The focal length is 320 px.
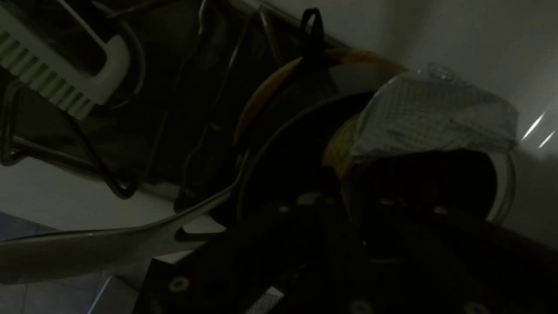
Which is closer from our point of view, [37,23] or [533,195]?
[37,23]

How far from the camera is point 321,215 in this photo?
0.390 feet

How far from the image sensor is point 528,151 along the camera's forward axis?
344 millimetres

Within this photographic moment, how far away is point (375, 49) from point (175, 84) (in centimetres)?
18.8

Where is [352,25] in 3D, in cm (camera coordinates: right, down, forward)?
(6.3, -11.7, 28.2)

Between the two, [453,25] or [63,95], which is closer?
[63,95]

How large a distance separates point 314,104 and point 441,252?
100mm

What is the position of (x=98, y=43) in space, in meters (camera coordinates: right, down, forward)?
(-0.128, -0.080, 0.225)

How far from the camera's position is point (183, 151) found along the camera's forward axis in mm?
326

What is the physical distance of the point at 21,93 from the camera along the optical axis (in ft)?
0.944

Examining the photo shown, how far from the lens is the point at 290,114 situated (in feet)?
0.576

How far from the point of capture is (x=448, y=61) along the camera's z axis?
30.0cm

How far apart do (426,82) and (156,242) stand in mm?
166

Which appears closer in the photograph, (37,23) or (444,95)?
(444,95)

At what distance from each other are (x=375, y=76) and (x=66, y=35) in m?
0.219

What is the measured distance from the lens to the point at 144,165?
0.329 m

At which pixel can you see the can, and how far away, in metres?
(419, 140), 0.126 metres

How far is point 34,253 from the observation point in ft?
0.565
